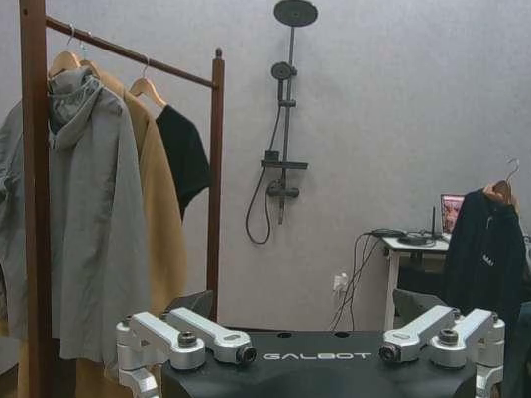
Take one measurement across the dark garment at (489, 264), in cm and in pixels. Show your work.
Actual size ≈ 29.8 cm
Edges: (446, 256), (523, 271)
Size in the image = √((523 − 446)² + (271 − 256)²) = 78 px
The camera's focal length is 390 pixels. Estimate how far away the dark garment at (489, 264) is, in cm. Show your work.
Depth = focal length × actual size ÷ size in the image = 390 × 29.8 ÷ 78 = 149.0 cm
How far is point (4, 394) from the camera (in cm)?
180.8
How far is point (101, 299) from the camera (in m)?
0.921
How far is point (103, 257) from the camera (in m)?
0.925
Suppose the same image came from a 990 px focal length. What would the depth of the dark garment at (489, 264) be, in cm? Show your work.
Depth = focal length × actual size ÷ size in the image = 990 × 29.8 ÷ 78 = 378.2 cm
